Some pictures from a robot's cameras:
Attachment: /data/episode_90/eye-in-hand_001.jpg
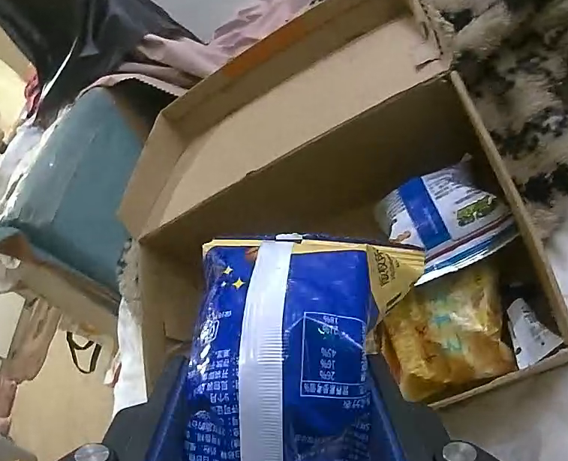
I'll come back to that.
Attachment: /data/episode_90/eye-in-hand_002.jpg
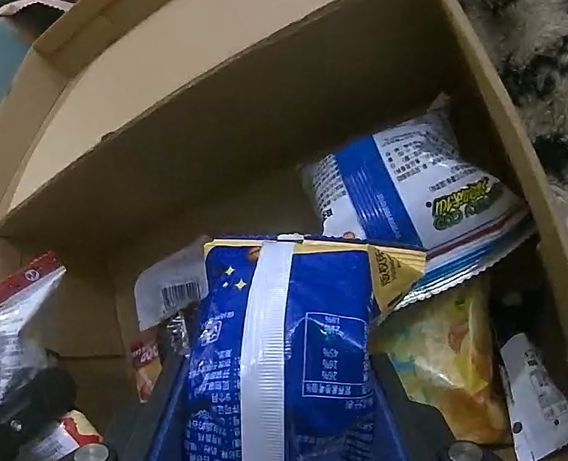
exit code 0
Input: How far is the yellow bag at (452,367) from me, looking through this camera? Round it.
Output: 17 cm or so.
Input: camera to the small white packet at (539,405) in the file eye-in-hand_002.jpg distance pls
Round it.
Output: Roughly 14 cm.
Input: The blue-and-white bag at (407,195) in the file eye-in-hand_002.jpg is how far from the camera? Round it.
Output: The blue-and-white bag at (407,195) in the file eye-in-hand_002.jpg sits about 17 cm away.
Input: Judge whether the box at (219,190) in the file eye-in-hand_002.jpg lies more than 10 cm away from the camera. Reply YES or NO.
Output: YES
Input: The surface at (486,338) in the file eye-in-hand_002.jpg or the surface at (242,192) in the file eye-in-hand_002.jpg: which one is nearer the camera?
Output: The surface at (486,338) in the file eye-in-hand_002.jpg is nearer the lens.
